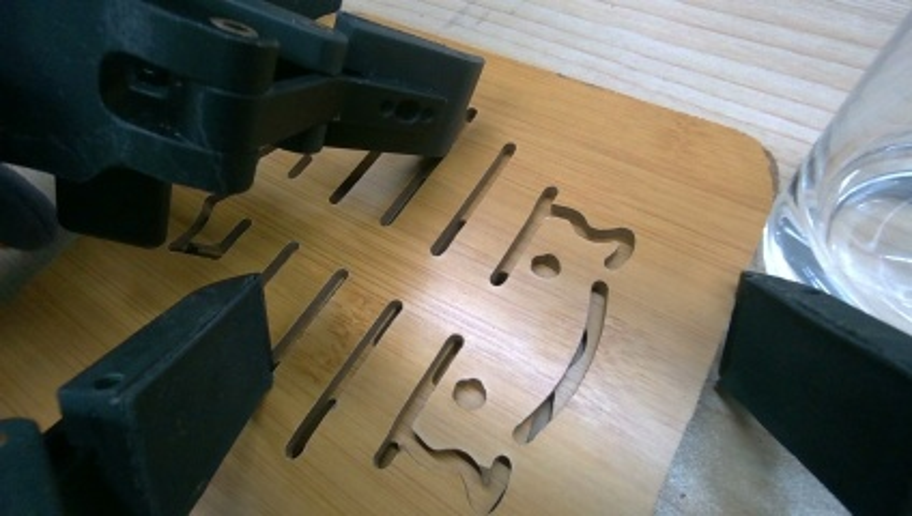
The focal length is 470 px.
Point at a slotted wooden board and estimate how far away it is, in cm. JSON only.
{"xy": [654, 173], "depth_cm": 10.8}
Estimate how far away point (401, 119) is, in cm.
9.7
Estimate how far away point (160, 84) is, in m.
0.062
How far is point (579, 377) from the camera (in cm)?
9.2
